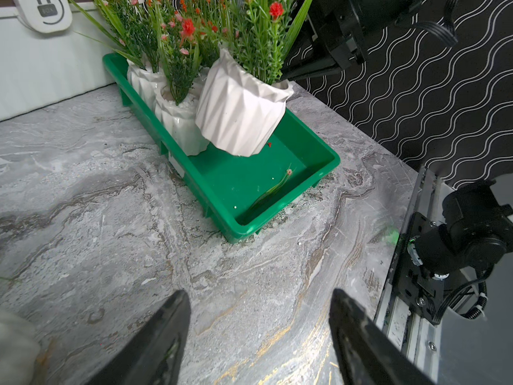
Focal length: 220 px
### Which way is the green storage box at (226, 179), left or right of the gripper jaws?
left

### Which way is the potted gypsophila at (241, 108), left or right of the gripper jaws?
left

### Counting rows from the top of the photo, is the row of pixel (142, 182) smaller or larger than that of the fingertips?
smaller

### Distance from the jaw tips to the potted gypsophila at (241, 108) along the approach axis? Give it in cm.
about 15.8 cm

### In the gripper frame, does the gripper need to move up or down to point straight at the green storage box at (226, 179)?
down

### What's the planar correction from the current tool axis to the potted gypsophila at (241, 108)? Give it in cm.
left by 2.0 cm, then up by 5.3 cm

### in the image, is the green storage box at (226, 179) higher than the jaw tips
yes

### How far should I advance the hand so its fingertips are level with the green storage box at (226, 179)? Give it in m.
about 0.258 m

